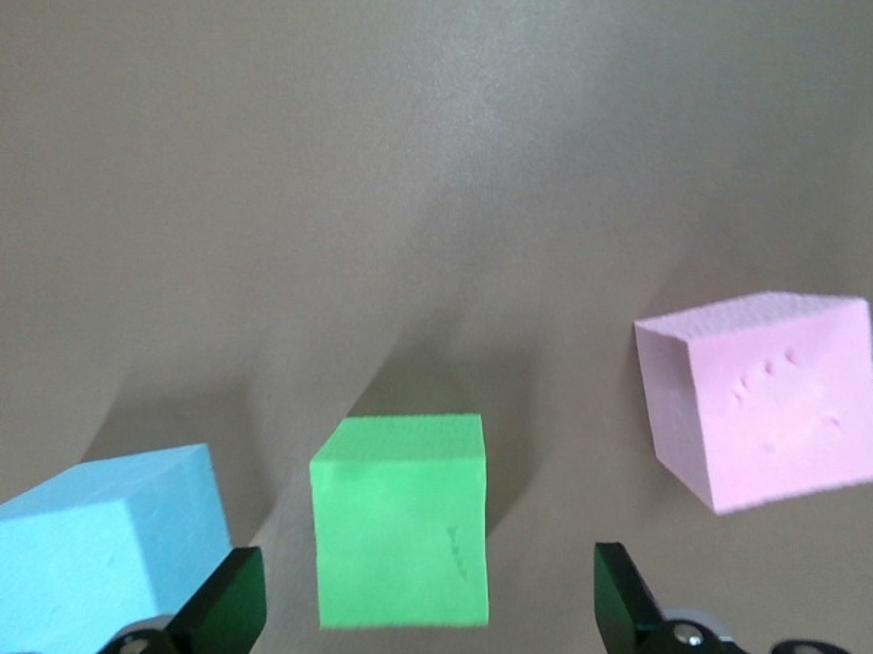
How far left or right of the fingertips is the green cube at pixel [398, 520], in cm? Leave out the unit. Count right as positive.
-1

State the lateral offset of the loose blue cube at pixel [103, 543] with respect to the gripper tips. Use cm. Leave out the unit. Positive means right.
-11

